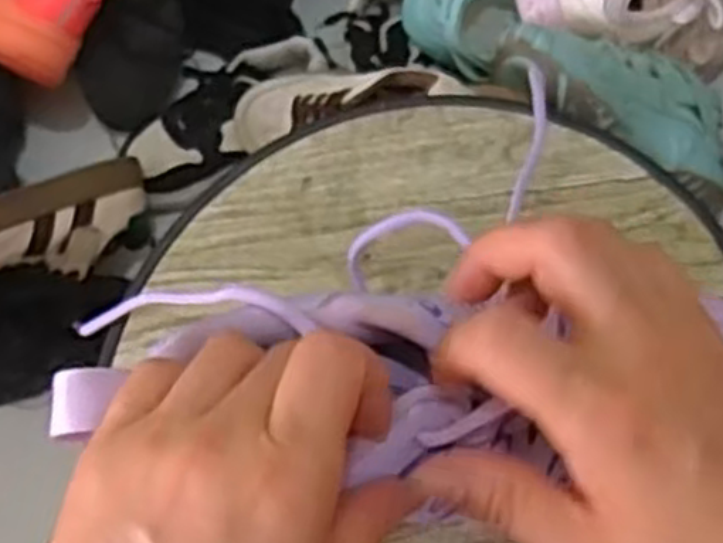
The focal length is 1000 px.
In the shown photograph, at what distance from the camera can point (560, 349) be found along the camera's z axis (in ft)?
0.88

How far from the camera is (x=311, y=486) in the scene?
26.2 cm

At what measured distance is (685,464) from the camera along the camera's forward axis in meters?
0.26

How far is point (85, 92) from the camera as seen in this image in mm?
895

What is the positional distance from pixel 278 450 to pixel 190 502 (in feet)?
0.08

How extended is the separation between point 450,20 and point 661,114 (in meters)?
0.18

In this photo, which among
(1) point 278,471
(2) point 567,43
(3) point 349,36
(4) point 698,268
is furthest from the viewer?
(3) point 349,36

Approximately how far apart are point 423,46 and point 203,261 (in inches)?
17.97

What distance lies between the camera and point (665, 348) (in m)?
0.28

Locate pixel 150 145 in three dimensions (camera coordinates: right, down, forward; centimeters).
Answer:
(-17.6, -10.7, 85.9)

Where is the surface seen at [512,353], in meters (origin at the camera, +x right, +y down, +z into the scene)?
(0.041, 0.022, 0.271)

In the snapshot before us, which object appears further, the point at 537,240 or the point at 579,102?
the point at 579,102

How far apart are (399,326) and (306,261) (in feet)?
0.40

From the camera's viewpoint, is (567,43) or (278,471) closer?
(278,471)

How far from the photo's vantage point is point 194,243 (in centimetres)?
44.6

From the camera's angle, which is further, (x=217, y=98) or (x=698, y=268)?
(x=217, y=98)

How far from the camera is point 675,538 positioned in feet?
0.87

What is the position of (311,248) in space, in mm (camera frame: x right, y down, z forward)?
(-21, -10, 438)

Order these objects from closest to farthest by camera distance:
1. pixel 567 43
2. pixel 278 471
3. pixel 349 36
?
pixel 278 471 → pixel 567 43 → pixel 349 36

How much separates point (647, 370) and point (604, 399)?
0.01 meters

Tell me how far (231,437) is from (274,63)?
2.095 feet

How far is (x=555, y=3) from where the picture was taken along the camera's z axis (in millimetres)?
754

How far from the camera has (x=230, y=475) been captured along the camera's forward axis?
0.851 feet
